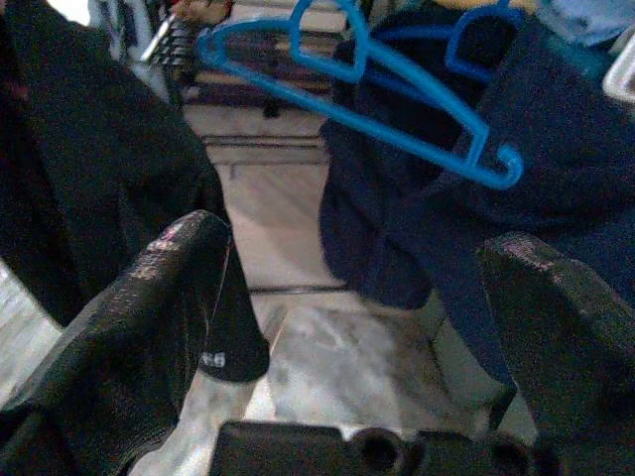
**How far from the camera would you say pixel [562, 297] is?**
~7.0 cm

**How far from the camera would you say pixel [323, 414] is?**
~79.4 cm

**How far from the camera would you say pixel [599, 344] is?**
~6.3 cm

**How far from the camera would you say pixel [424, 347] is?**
~92.2 cm

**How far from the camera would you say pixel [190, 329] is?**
~7.9 cm

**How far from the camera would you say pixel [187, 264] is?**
~7.5 cm

